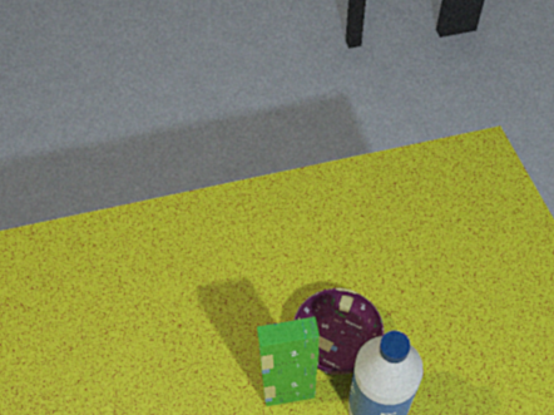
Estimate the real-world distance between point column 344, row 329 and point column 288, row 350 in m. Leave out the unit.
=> 0.190
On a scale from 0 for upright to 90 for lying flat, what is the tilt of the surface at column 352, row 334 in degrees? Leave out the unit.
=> 90
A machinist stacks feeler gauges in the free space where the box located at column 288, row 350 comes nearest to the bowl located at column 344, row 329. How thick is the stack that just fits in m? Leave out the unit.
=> 0.006
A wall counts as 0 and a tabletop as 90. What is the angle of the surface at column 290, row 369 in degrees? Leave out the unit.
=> 0
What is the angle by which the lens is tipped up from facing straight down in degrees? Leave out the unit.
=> 36
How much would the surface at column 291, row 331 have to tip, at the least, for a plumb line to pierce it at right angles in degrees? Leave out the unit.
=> 0
